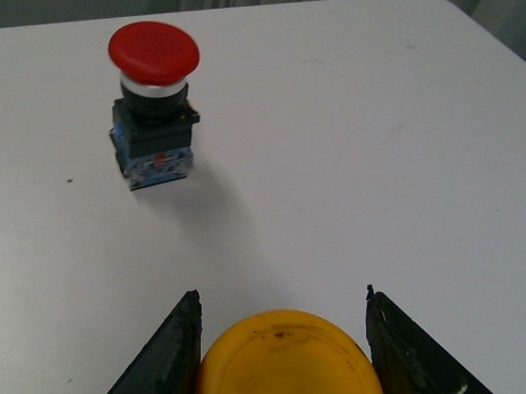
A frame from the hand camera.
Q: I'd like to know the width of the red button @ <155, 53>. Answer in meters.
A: I'd say 0.037m.
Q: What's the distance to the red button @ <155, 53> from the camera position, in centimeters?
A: 18.6cm, roughly.
